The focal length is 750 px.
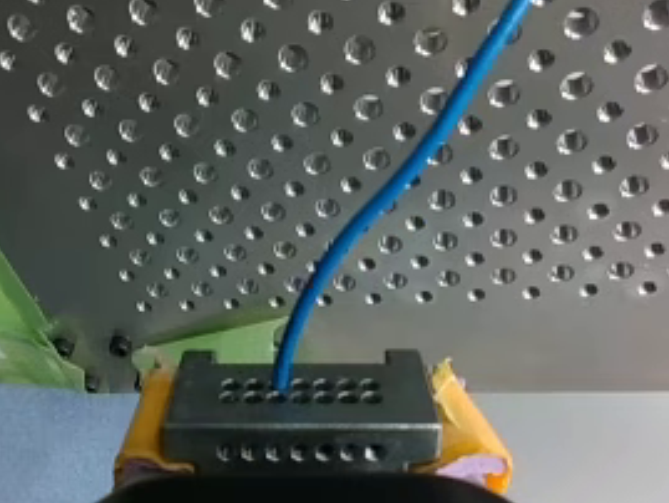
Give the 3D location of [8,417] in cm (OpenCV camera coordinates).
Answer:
(-19.0, 9.6, 42.3)

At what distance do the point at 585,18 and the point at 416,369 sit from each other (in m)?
0.137

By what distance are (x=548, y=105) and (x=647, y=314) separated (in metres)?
0.109

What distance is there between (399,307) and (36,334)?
0.171m

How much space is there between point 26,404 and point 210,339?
15.5 cm

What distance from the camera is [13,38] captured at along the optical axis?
0.753ft

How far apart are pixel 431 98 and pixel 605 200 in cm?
7.0

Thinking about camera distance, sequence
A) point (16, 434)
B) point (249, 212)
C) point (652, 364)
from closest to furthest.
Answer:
1. point (249, 212)
2. point (652, 364)
3. point (16, 434)

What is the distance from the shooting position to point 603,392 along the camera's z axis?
13.17 inches

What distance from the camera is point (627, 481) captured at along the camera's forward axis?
41.9 centimetres

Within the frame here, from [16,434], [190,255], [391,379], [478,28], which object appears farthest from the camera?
[16,434]

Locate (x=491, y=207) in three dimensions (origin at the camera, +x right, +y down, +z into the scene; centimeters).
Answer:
(5.4, -1.5, 26.3)

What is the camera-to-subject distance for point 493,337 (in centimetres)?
31.5

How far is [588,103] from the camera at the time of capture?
0.231 metres

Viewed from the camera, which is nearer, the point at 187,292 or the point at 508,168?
the point at 508,168

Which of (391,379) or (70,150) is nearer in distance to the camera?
(391,379)

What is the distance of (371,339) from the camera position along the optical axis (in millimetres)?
324

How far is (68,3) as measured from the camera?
8.66 inches

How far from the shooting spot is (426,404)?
10.8cm

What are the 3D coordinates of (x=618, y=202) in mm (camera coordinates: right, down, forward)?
(94, -16, 257)

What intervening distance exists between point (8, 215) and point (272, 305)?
0.111m

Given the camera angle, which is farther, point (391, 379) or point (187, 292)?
point (187, 292)

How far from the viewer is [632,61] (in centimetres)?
22.0
